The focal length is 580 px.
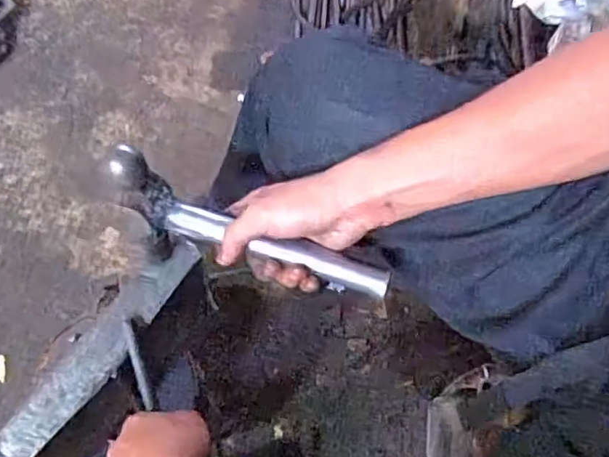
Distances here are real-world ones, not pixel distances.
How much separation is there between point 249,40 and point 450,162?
87.9cm

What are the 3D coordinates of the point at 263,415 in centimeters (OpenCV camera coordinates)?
(-6.1, 27.5, 85.3)

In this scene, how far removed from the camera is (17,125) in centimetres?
108.1

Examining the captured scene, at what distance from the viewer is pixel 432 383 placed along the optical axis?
0.876 m

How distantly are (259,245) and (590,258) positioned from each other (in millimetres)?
256

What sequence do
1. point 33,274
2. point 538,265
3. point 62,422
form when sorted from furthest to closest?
1. point 33,274
2. point 62,422
3. point 538,265

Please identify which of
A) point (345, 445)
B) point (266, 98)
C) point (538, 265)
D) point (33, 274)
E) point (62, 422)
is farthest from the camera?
point (266, 98)

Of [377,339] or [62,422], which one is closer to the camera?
[62,422]

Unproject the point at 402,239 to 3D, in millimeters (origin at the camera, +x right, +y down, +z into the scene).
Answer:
(83, 9, 489)

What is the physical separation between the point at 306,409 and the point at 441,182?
55.0 cm

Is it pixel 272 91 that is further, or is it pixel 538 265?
pixel 272 91

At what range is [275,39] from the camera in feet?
3.851

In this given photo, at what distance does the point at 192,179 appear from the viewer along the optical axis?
1.031 m

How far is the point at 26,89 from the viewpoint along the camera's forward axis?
1.128m

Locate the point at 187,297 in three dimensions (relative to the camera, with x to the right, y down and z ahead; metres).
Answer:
(-0.178, 0.104, 0.873)

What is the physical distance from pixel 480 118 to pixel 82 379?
0.398 metres

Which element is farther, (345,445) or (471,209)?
(345,445)

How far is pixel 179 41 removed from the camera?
118.6 cm

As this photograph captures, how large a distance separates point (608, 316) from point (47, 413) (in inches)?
18.21

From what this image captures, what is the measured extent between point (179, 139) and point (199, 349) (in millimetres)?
412

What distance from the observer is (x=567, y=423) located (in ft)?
1.325

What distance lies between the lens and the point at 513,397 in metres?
0.450

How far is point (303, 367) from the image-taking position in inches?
34.83
